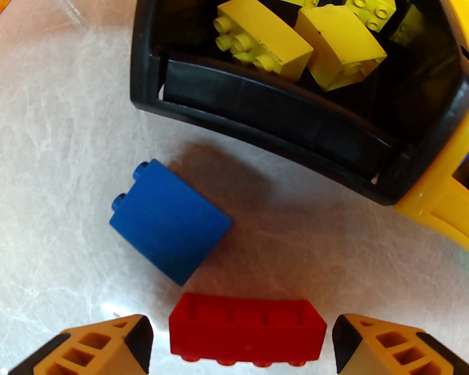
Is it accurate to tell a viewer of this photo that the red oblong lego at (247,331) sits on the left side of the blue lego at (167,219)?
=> no
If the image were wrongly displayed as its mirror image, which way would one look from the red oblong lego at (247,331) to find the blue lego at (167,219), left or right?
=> right
